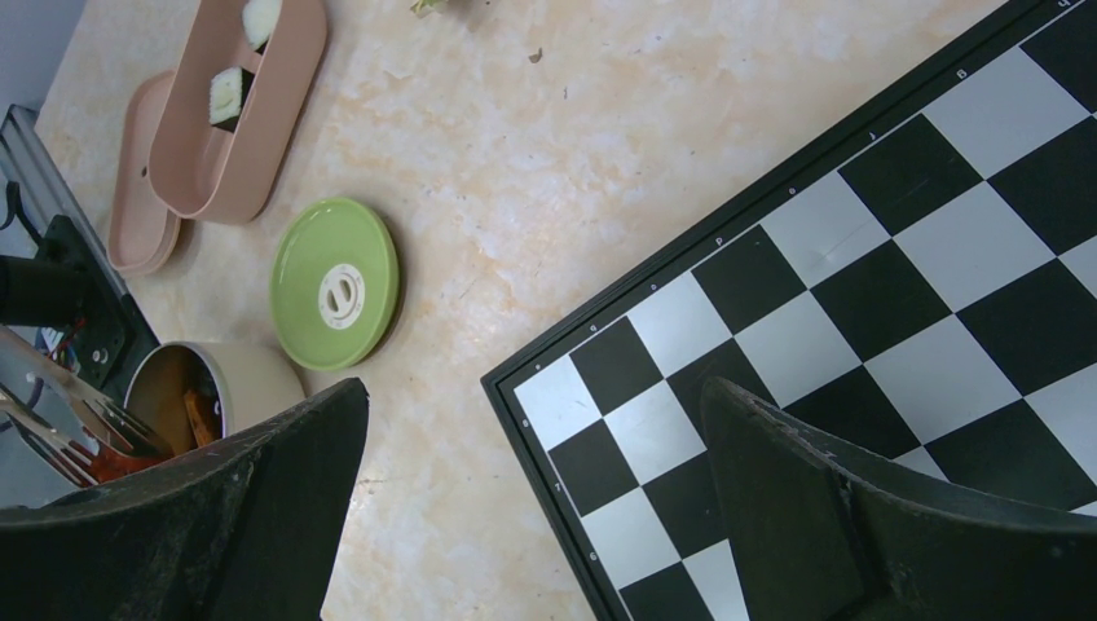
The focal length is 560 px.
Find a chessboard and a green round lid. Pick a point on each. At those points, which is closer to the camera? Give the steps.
Chessboard: pixel (894, 286), depth ≈ 21.5 cm
Green round lid: pixel (335, 280), depth ≈ 37.0 cm
Comparison: 21.5 < 37.0
Answer: chessboard
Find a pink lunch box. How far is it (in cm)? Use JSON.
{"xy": [278, 91], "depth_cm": 39.5}
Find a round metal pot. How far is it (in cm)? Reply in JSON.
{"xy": [251, 375], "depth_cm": 35.7}
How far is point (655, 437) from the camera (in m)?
0.254
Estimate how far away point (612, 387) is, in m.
0.265
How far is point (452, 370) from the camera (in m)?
0.335
